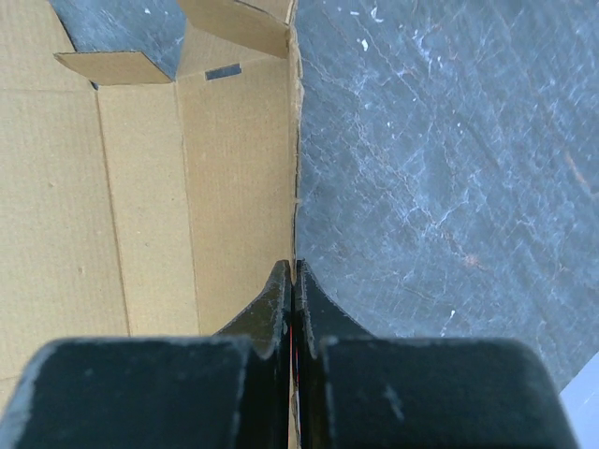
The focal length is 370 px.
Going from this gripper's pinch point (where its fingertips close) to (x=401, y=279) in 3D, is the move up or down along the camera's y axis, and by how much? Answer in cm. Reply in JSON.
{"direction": "down", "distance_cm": 3.1}

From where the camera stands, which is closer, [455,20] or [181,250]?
[181,250]

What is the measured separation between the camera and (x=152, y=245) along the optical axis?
0.224 meters

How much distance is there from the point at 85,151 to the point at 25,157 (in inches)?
1.21

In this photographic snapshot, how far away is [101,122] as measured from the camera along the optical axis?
0.210m

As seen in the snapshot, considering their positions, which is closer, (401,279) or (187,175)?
(187,175)

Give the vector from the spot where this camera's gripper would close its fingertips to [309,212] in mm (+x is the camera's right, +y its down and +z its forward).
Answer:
(11, -28, 138)

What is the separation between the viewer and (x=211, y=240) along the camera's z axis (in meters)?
0.220

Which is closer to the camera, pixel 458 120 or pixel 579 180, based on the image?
pixel 458 120

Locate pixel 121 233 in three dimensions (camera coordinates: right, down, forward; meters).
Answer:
(-0.107, 0.005, 0.221)

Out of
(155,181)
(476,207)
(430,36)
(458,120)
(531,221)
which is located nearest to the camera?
(155,181)

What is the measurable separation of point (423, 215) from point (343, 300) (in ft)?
0.349

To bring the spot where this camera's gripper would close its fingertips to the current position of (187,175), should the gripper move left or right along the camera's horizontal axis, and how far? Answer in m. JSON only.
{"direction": "left", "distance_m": 0.063}

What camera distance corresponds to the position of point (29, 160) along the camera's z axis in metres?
0.202

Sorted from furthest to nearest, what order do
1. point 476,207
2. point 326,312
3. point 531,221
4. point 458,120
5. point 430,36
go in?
1. point 531,221
2. point 476,207
3. point 458,120
4. point 430,36
5. point 326,312

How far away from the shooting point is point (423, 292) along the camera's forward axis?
0.349 meters

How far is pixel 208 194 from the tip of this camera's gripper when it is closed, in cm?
9.0

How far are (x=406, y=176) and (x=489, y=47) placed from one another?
144mm

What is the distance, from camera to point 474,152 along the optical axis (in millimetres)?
344

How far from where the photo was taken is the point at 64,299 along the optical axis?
220mm

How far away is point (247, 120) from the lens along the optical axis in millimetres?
196

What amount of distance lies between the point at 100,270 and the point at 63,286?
0.023 meters

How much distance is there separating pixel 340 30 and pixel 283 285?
0.231 meters

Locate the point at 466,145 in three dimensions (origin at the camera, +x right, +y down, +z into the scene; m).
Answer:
(0.157, -0.074, 0.339)

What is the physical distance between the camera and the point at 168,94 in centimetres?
21.2

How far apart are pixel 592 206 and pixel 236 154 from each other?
0.451 metres

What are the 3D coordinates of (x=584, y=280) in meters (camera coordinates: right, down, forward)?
(0.359, 0.069, 0.453)
